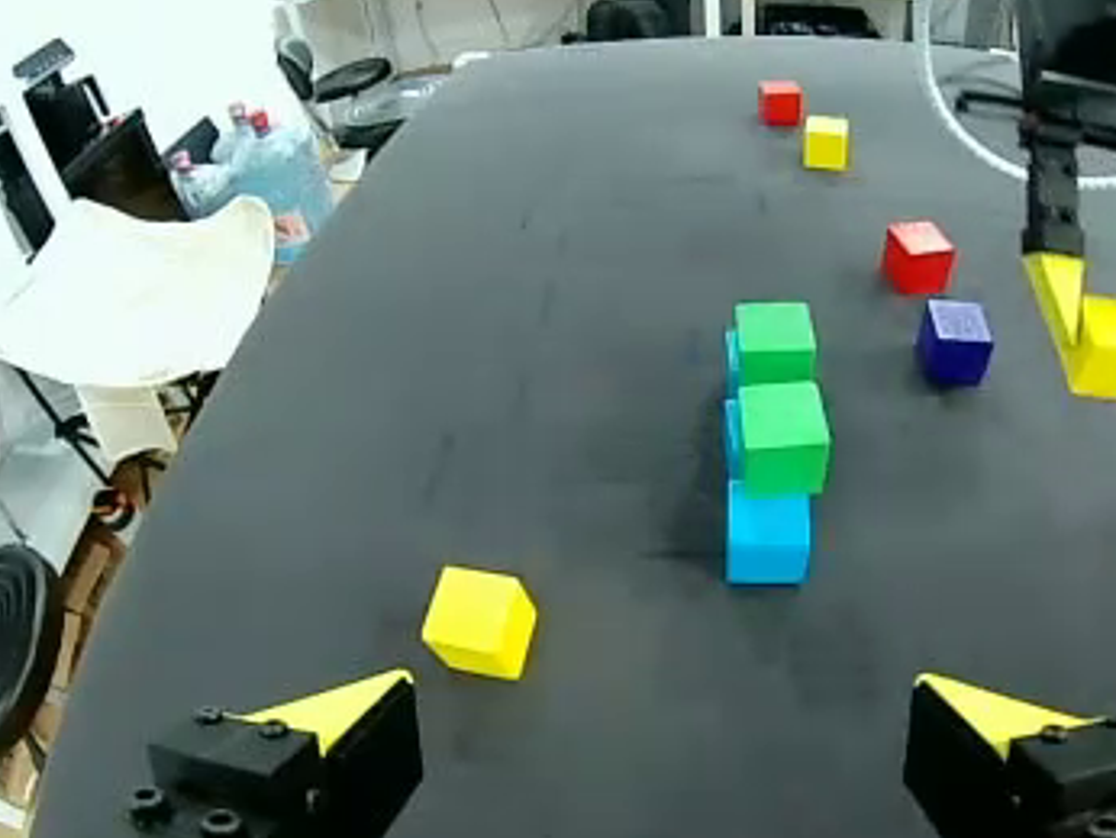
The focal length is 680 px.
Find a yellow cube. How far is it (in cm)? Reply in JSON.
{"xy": [482, 613], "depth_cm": 23.2}
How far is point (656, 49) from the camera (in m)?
0.692
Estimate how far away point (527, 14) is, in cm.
262.3
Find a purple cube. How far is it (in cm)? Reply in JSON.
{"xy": [956, 343], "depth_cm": 30.4}
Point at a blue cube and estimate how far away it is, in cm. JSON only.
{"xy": [769, 526], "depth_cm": 24.6}
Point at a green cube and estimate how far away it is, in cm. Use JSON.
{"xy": [782, 430], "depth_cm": 23.8}
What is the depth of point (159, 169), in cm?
132.4
